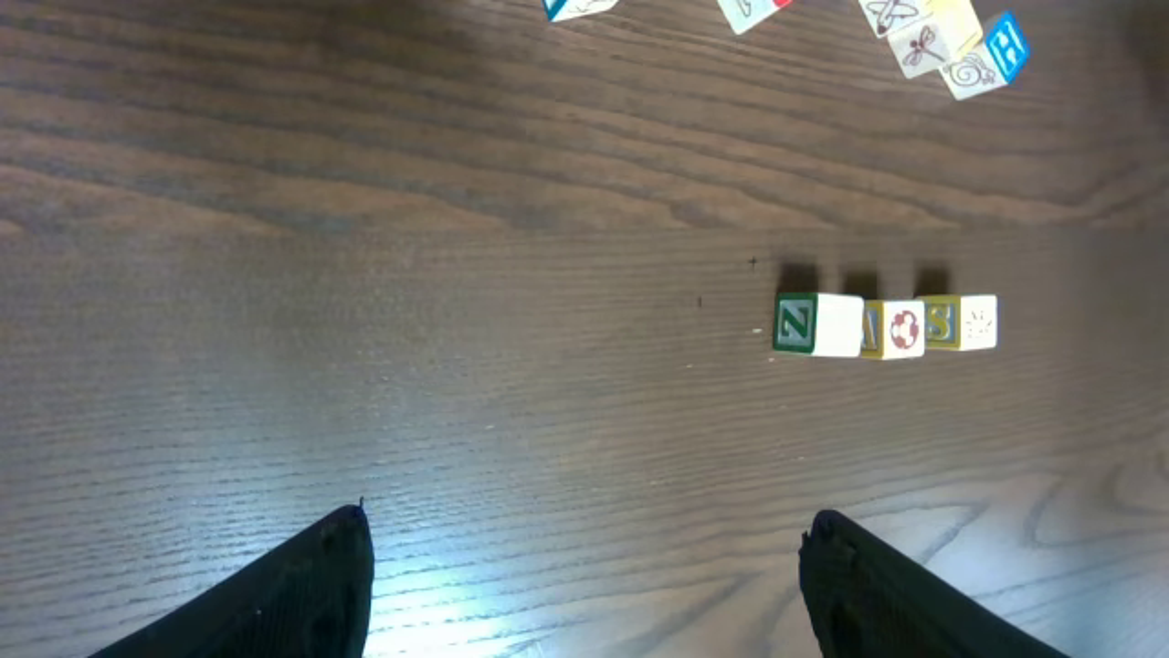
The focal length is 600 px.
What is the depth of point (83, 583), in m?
0.198
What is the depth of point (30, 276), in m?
0.190
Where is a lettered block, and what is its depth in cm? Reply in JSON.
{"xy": [895, 318], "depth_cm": 30.3}
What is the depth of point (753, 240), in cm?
30.3
